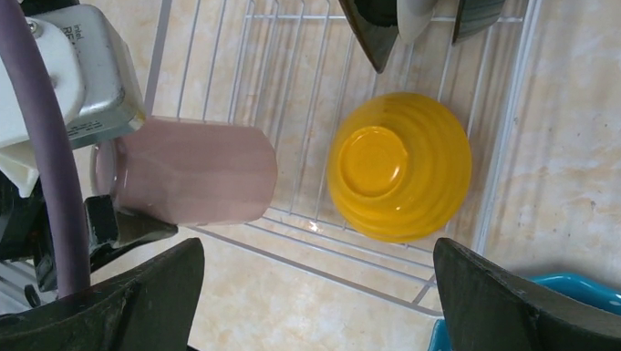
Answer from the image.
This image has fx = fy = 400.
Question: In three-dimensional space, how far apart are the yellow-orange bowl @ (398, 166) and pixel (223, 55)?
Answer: 11.3 inches

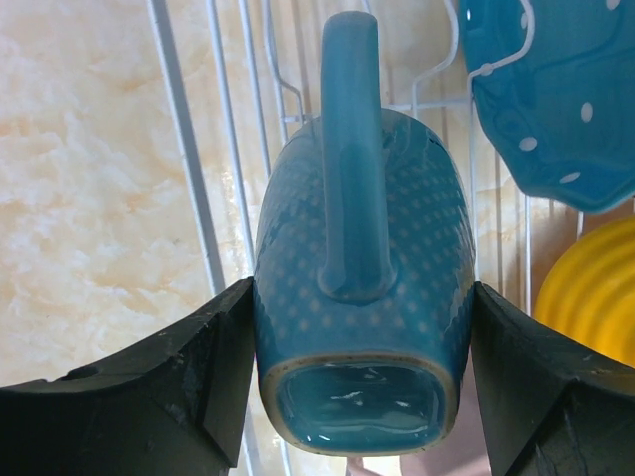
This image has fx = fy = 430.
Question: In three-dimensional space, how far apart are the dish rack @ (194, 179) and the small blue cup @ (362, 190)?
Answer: 8.0 inches

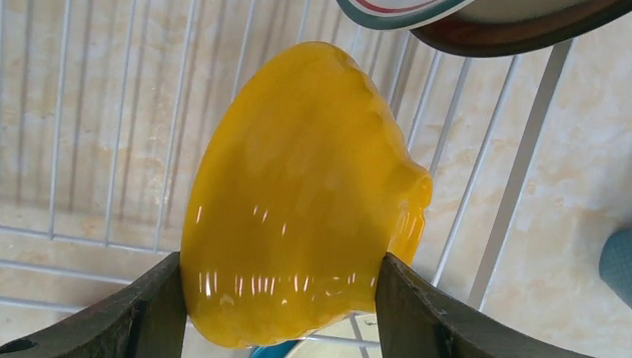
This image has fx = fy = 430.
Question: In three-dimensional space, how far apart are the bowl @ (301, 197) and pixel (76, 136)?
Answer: 7.6 inches

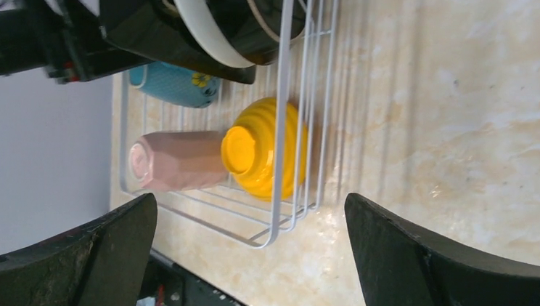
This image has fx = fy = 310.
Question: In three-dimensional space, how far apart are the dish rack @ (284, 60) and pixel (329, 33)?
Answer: 4.9 inches

